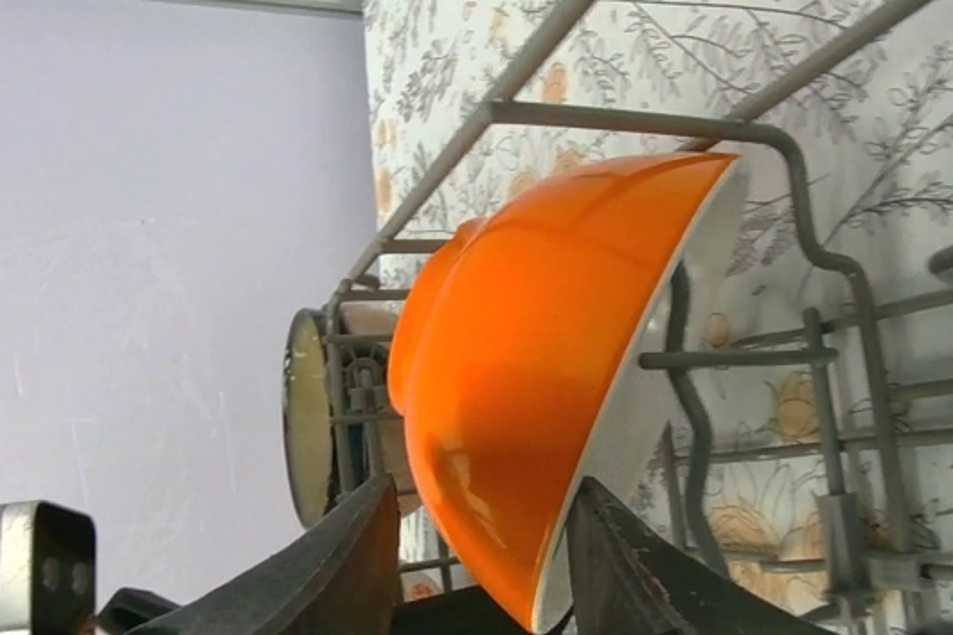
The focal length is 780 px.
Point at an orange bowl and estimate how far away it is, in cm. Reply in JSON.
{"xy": [533, 407], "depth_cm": 14.0}
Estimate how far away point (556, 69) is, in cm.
30.7
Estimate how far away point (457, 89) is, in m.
0.404
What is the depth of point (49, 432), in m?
0.543
